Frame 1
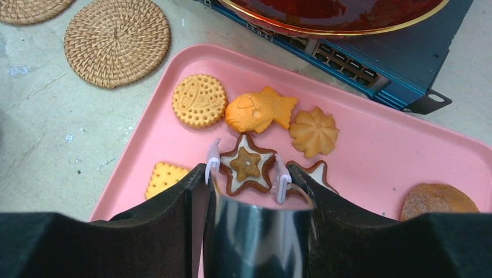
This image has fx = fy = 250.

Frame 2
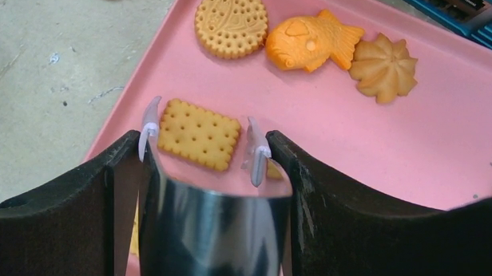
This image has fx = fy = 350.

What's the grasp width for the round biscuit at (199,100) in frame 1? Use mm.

around 47mm

